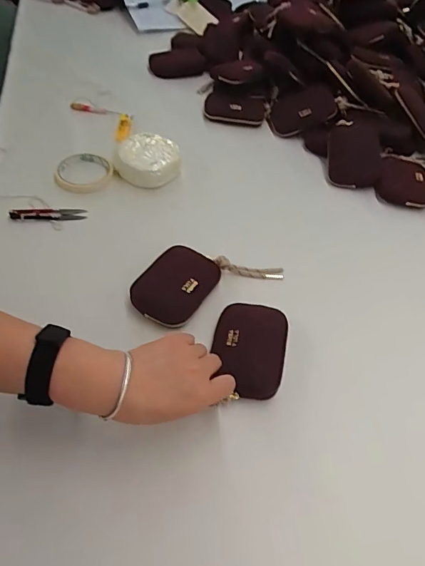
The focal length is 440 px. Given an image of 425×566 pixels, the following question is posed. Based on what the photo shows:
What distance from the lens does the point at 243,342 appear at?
50.6 centimetres

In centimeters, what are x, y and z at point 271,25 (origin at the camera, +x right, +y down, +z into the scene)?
(13.4, -58.5, 98.9)

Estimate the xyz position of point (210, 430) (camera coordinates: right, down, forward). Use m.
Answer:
(-0.002, 0.178, 0.527)

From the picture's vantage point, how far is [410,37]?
98.2cm

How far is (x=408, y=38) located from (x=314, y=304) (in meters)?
0.741

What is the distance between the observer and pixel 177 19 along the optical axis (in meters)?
1.054

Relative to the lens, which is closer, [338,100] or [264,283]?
[264,283]

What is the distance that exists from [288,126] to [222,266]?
393mm

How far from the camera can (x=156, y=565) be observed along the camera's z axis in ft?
1.675

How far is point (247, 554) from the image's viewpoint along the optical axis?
506 millimetres

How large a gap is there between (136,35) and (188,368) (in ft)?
2.964

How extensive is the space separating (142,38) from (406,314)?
83.3 cm

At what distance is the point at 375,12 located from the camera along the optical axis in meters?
1.012

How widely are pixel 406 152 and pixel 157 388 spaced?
2.292 ft

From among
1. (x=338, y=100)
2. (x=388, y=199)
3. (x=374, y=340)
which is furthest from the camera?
(x=338, y=100)

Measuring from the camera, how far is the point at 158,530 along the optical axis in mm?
520

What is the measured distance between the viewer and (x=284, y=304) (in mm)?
582

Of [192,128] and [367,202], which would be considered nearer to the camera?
[367,202]

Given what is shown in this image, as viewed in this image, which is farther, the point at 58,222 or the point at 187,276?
the point at 58,222

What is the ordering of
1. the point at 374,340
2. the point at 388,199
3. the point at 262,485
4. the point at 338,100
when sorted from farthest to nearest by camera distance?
the point at 338,100 > the point at 388,199 > the point at 374,340 > the point at 262,485

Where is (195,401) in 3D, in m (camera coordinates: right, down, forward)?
(-0.015, 0.108, 0.397)

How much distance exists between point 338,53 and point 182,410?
0.889m

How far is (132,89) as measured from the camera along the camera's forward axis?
2.949ft
